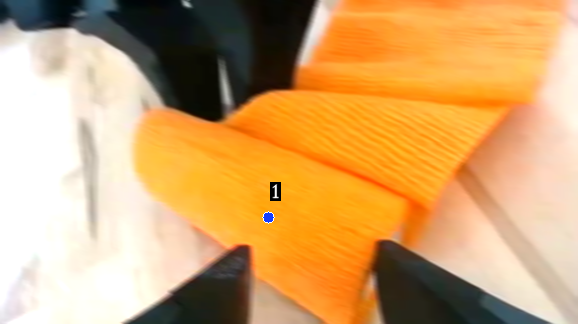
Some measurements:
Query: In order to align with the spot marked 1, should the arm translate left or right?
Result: left
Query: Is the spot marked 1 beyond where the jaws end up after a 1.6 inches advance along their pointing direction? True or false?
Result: False
